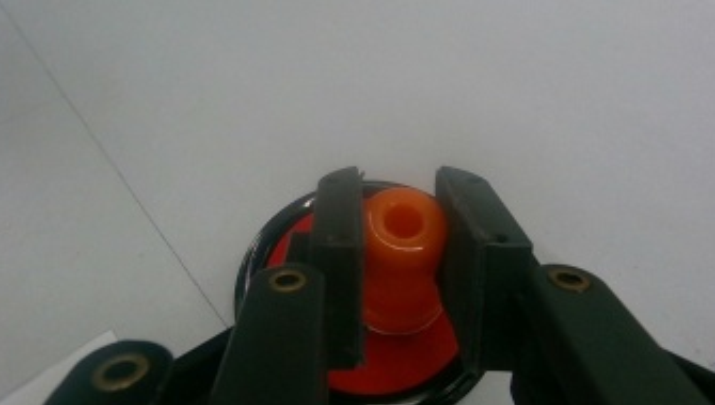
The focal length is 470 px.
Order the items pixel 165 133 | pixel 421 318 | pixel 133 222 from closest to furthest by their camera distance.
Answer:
pixel 421 318, pixel 133 222, pixel 165 133

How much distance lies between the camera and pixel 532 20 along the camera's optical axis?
21.4 cm

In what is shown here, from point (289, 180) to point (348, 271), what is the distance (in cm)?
8.5

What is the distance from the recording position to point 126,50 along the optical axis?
0.673 feet

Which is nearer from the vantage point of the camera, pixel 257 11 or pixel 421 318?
pixel 421 318

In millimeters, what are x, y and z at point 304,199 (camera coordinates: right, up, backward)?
(-14, 1, -124)

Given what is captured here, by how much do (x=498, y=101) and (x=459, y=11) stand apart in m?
0.066

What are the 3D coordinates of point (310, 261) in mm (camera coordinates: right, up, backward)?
(-8, -10, -77)

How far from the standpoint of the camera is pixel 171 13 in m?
0.223

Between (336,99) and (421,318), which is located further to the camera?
(336,99)

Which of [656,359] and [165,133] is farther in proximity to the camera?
[165,133]

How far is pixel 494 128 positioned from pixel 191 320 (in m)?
0.120

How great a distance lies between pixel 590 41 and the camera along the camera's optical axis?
0.664ft

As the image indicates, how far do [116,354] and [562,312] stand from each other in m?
0.060

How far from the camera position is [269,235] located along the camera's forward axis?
11.6 cm

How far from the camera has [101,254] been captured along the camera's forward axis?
14.0 centimetres

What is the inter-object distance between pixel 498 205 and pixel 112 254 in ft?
0.376

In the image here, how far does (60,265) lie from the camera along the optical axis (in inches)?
5.44

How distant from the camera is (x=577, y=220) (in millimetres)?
144

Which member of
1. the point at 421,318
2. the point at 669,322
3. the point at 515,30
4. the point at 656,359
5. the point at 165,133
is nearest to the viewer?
the point at 656,359

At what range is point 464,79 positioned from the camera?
0.615 feet

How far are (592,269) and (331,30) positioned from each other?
5.83 inches

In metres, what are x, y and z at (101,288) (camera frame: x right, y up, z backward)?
(-0.073, -0.025, -0.133)
